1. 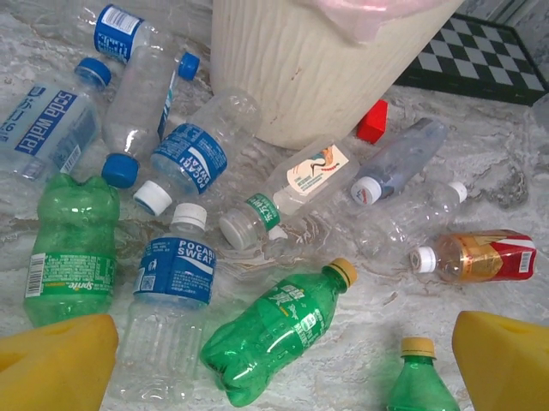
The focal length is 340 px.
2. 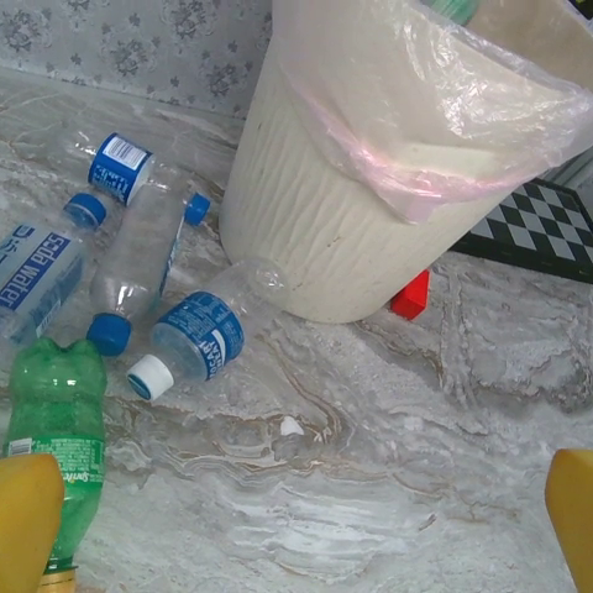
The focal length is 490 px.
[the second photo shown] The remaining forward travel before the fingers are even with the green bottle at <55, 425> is 17 centimetres.
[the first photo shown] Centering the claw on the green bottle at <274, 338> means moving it 1 centimetre left and 14 centimetres down.
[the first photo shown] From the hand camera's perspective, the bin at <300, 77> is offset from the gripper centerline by 4 centimetres up.
